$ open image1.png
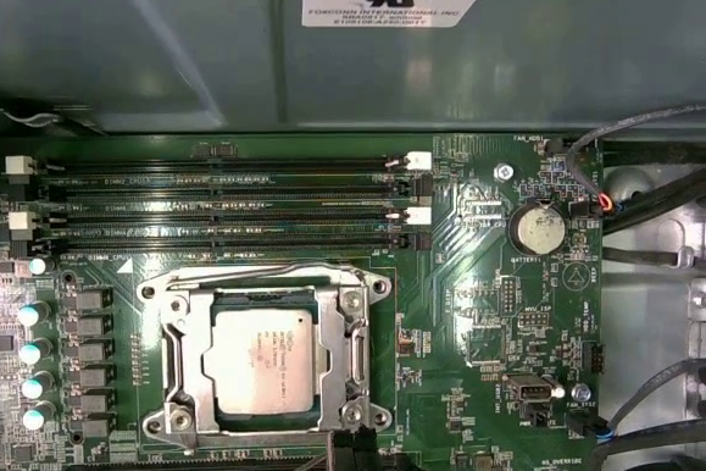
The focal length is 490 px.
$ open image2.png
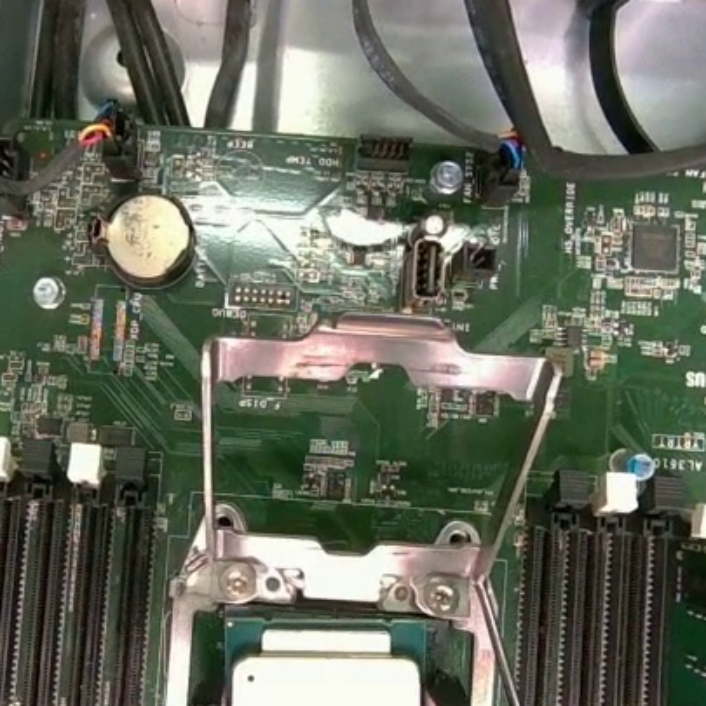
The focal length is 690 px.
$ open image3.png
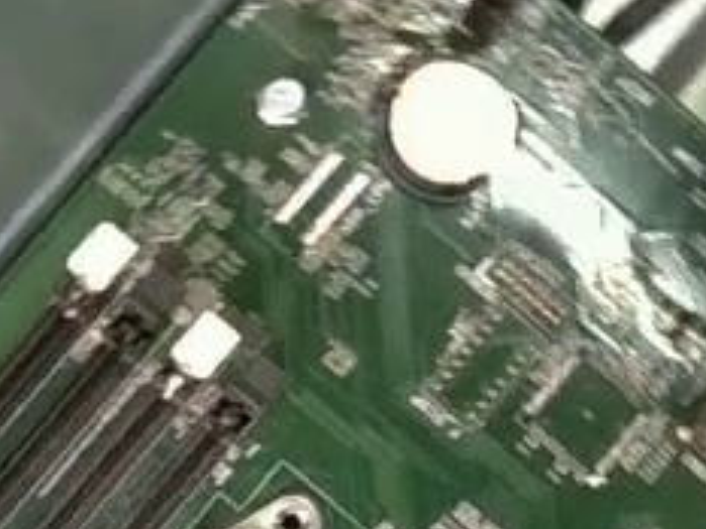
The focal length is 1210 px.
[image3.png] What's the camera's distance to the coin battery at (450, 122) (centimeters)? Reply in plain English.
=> The range from the camera to the coin battery at (450, 122) is 19.4 centimeters.
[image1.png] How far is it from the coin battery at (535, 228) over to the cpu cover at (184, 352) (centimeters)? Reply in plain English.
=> The distance from the coin battery at (535, 228) to the cpu cover at (184, 352) is 15.0 centimeters.
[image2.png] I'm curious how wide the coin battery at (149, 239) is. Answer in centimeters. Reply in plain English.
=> The breadth of the coin battery at (149, 239) is about 2.4 centimeters.
